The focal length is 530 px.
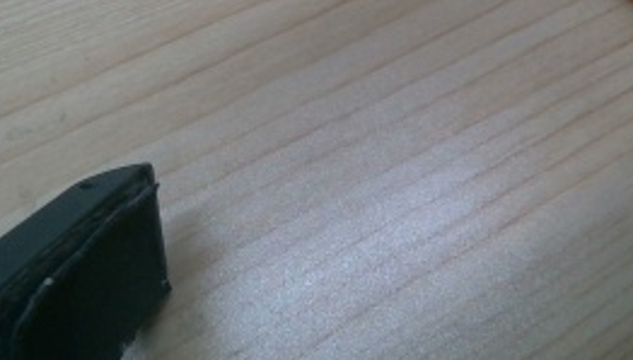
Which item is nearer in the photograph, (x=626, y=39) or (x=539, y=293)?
(x=539, y=293)

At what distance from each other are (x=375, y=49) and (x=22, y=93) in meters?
0.082

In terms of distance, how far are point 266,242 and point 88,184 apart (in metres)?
0.040

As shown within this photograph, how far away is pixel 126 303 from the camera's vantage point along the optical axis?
0.080 m

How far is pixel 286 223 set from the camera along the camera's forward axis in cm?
11.1

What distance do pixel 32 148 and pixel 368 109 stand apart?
7.4cm

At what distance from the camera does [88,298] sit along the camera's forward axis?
0.070m

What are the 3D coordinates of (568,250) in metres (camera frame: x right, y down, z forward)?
(0.052, 0.015, 0.105)

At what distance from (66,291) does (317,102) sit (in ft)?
0.229

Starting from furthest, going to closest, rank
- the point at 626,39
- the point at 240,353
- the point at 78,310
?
the point at 626,39 > the point at 240,353 > the point at 78,310

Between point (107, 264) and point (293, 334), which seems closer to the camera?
point (107, 264)

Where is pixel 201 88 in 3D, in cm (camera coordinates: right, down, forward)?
(-2.6, -2.1, 12.4)

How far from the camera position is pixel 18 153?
11.9cm

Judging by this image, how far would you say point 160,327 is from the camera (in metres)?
0.104

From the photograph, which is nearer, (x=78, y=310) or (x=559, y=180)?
(x=78, y=310)

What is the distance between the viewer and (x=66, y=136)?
0.120 metres

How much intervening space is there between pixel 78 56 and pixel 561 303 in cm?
12.1

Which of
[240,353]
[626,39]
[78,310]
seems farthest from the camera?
[626,39]

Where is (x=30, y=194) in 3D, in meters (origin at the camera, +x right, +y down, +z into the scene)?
(-0.060, 0.003, 0.115)

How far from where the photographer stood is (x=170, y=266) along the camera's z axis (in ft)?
0.356

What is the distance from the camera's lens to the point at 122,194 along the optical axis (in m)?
0.078

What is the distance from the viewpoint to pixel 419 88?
0.397 ft
